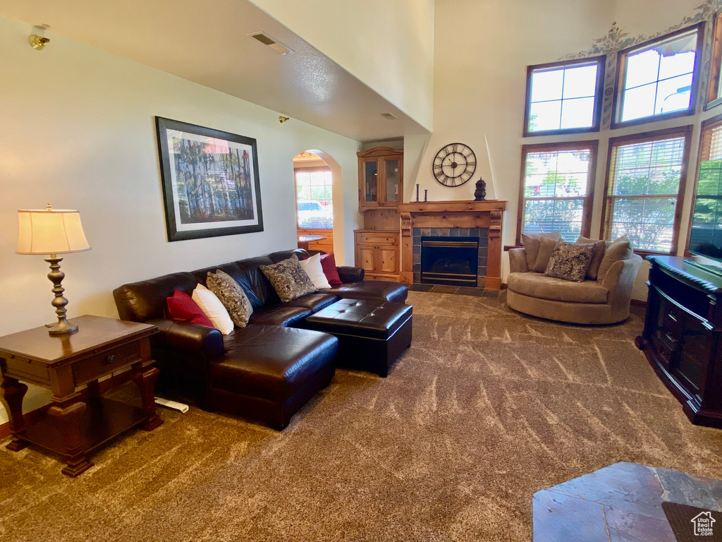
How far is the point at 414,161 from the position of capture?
6.22 metres

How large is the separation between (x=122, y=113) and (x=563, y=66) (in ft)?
18.2

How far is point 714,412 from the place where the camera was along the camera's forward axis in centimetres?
225

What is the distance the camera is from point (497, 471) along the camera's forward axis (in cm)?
190

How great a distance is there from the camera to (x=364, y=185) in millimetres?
6699

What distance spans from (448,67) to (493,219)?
2.49 m

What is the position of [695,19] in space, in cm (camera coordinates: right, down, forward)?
(369, -277, 405)

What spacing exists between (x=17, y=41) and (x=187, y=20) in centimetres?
103

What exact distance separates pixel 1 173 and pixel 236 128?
2106mm

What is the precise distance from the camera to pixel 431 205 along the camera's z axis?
590cm

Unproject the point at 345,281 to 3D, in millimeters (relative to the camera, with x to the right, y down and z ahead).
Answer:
(-187, 126, 4527)

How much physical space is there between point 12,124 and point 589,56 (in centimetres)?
626

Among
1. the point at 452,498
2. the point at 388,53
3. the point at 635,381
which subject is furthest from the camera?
the point at 388,53

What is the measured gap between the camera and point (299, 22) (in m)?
2.34

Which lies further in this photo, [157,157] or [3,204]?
[157,157]

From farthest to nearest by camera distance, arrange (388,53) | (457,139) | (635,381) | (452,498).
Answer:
(457,139) → (388,53) → (635,381) → (452,498)

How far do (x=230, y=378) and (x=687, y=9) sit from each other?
6032 millimetres

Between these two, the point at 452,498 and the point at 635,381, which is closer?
the point at 452,498

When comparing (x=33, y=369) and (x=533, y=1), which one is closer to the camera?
(x=33, y=369)

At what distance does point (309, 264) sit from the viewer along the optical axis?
13.8ft

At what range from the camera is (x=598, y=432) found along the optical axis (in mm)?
2215

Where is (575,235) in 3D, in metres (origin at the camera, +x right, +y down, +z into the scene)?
(3.18, -0.53, 5.43)

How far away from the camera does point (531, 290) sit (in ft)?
14.3
